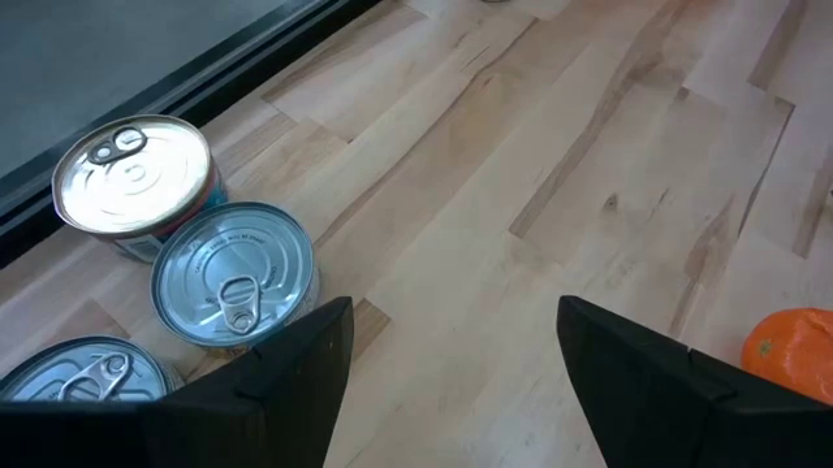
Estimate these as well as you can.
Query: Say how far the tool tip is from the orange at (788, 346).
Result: 20.7 centimetres
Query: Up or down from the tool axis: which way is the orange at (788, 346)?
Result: down
